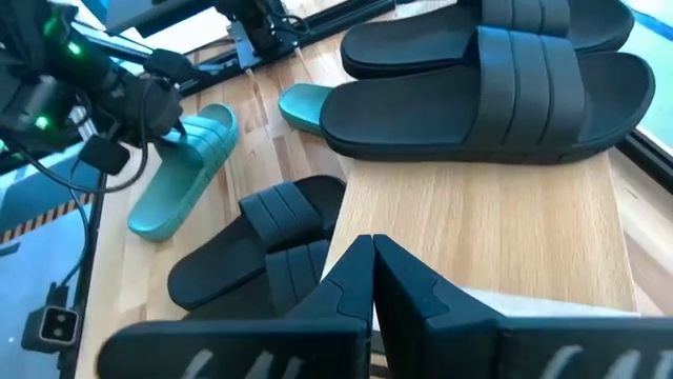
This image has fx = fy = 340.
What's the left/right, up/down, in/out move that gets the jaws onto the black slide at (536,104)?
right by 11.7 centimetres, then up by 3.1 centimetres, then forward by 13.4 centimetres
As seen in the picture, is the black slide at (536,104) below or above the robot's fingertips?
above
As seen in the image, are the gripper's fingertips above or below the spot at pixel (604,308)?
above
